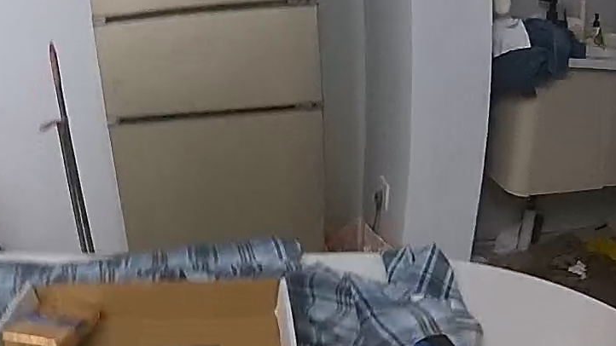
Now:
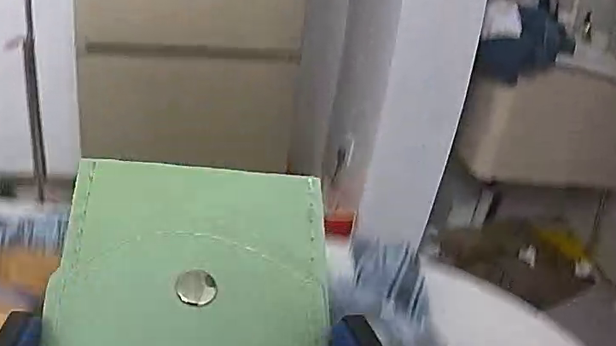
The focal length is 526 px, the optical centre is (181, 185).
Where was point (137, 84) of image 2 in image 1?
[170, 151]
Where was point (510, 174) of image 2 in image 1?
[546, 187]
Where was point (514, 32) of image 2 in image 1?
[524, 44]
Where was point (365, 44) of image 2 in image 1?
[385, 85]
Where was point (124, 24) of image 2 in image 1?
[151, 94]
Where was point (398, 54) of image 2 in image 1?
[416, 88]
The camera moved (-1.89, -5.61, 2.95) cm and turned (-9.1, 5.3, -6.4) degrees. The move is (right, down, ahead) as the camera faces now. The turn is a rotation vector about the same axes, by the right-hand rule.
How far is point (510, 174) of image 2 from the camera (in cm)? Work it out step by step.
Match in image 1: (546, 187)
Lens distortion: too large to triangulate
Depth by eye ≈ 136.1 cm
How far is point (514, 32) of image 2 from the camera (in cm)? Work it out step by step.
Match in image 1: (524, 44)
Lens distortion: too large to triangulate
Depth by eye ≈ 113.5 cm
